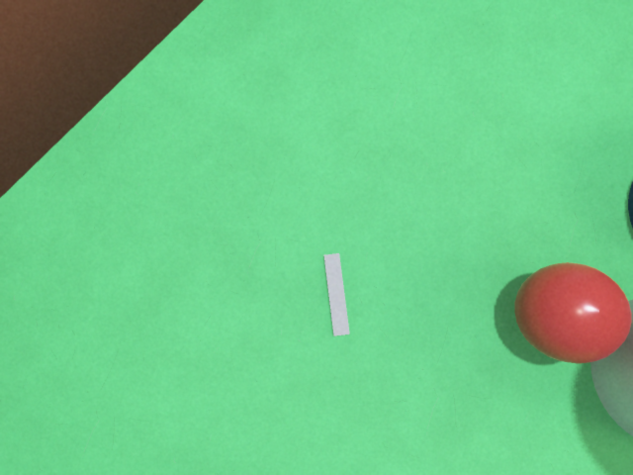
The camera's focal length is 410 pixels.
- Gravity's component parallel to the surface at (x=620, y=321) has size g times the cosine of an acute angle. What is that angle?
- 64 deg
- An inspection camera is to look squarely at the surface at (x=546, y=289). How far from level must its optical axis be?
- 33 deg
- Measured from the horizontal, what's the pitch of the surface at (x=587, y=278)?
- 39 deg
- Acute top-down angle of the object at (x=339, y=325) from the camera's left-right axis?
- 83 deg
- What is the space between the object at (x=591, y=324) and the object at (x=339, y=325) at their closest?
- 11.8 cm
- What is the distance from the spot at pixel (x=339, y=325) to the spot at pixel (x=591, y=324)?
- 16.1 cm
